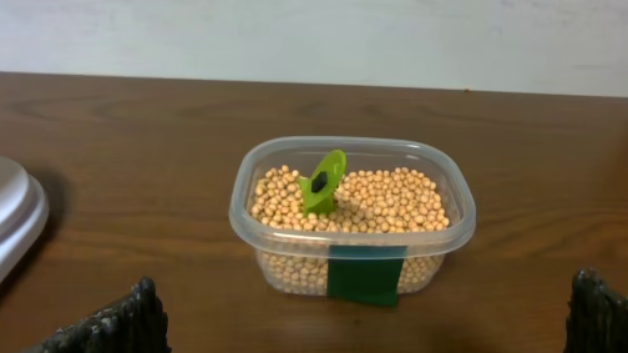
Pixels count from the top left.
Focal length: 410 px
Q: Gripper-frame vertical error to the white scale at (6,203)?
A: 2.5 in down.
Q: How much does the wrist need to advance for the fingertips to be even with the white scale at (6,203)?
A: Approx. 7.0 in.
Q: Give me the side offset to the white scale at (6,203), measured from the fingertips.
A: 9.9 in to the left.
